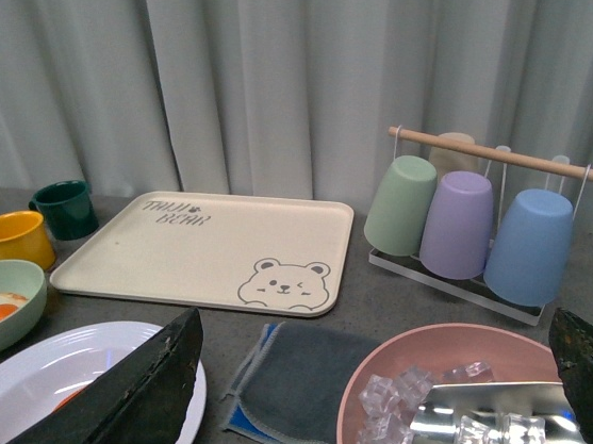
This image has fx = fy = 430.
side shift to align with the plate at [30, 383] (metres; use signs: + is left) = 0.290
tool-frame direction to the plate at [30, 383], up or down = down
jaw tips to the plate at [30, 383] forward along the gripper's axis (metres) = 0.187
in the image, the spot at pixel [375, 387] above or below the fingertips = below
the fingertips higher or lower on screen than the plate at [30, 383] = higher
